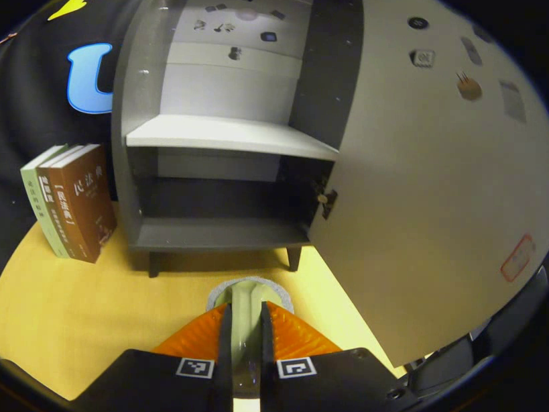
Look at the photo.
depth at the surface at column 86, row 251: 33.9 cm.
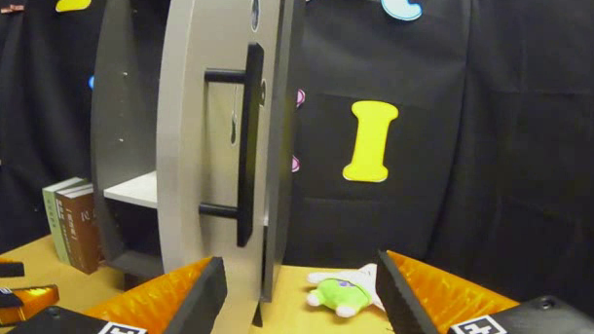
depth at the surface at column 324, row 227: 105.5 cm.
